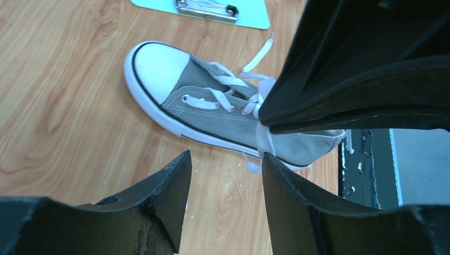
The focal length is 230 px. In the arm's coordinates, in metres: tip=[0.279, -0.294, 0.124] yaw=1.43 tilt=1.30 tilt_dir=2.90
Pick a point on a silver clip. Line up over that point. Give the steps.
Silver clip: pixel (210, 10)
Where the gripper would land: (189, 183)
Error right in the image ≈ 0.009 m
Error up in the image ≈ 0.250 m
Image right, in the arm's axes = (cos(yaw), sin(yaw)) = (cos(1.43), sin(1.43)) = (0.140, 0.990)
Image up, in the arm's axes = (-sin(yaw), cos(yaw)) = (-0.990, 0.140)
Move = error right * image right + error up * image up = 0.009 * (0.140, 0.990) + 0.250 * (-0.990, 0.140) = (-0.246, 0.044) m
Target = tip + move = (0.279, -0.294) + (-0.246, 0.044) = (0.033, -0.250) m
Length of the move = sqrt((-0.246)^2 + 0.044^2) = 0.250 m
Already lined up (within 0.02 m)? 0.250 >= 0.02, so no
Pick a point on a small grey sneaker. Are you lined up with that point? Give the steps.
Small grey sneaker: pixel (202, 103)
Where the gripper would land: (189, 183)
Error right in the image ≈ -0.001 m
Error up in the image ≈ 0.075 m
Image right, in the arm's axes = (cos(yaw), sin(yaw)) = (cos(1.43), sin(1.43)) = (0.140, 0.990)
Image up, in the arm's axes = (-sin(yaw), cos(yaw)) = (-0.990, 0.140)
Move = error right * image right + error up * image up = -0.001 * (0.140, 0.990) + 0.075 * (-0.990, 0.140) = (-0.074, 0.010) m
Target = tip + move = (0.279, -0.294) + (-0.074, 0.010) = (0.205, -0.284) m
Length of the move = sqrt((-0.074)^2 + 0.010^2) = 0.075 m
Lined up (within 0.02 m)? 0.075 >= 0.02, so no
